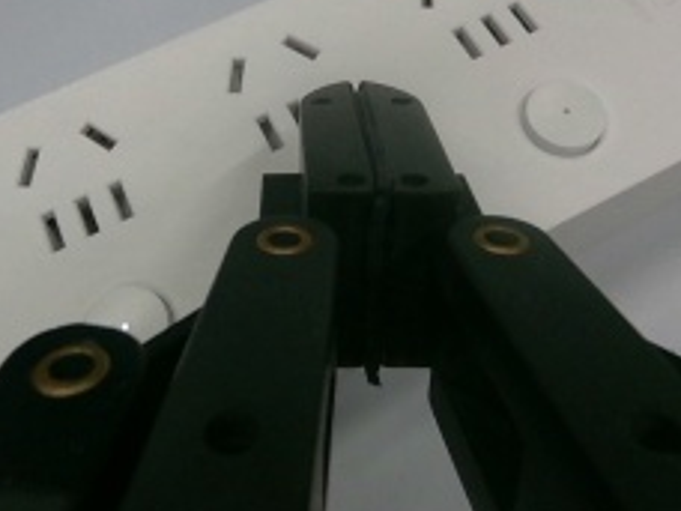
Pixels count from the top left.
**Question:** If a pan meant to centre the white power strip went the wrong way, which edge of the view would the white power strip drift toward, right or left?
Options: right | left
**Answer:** right

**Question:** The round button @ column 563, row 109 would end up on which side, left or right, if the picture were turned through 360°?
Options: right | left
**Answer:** right

